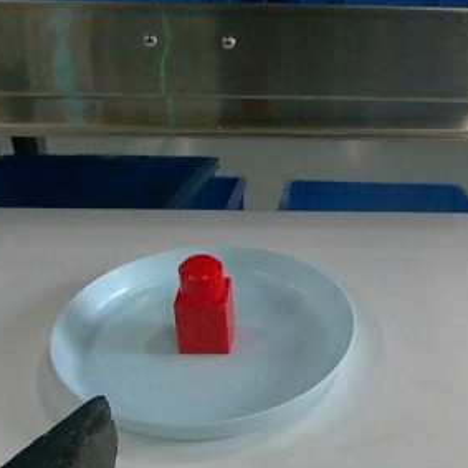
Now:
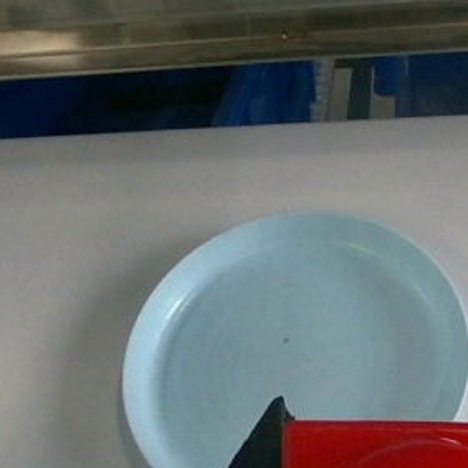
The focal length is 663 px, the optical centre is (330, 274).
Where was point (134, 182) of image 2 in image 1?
[77, 238]
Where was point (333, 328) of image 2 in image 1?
[241, 322]
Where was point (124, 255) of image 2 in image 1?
[62, 278]
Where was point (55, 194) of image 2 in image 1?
[4, 242]
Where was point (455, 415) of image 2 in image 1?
[340, 363]
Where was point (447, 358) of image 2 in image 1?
[335, 336]
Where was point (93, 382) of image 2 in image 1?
[20, 354]
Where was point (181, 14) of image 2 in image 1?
[142, 93]
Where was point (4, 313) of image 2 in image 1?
out of view
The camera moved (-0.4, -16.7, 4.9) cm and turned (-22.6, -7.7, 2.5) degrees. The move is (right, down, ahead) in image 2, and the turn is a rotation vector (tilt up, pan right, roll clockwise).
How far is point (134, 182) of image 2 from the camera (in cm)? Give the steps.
Same point in image 1: (77, 238)
Lens distortion: small
With the camera's turn undone = (77, 238) rotated by (22.6, 7.7, -2.5) degrees = (148, -27)
Disparity in y = -27 - 182 = -209 px
Pixels from centre = -27 - 274 = -301 px
Depth = (focal length * move down - pixels from centre * move ahead) / disparity = (663 * (-16.7) - (-301) * 4.9) / (-209) = (-11072.1 - (-1474.9)) / (-209) = -9597.2 / (-209) = 45.9 cm
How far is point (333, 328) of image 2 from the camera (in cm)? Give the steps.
Same point in image 1: (241, 322)
Lens distortion: small
With the camera's turn undone = (241, 322) rotated by (22.6, 7.7, -2.5) degrees = (326, 55)
Disparity in y = 55 - 328 = -273 px
Pixels from centre = 55 - 274 = -219 px
Depth = (focal length * move down - pixels from centre * move ahead) / disparity = (663 * (-16.7) - (-219) * 4.9) / (-273) = (-11072.1 - (-1073.1)) / (-273) = -9999 / (-273) = 36.6 cm
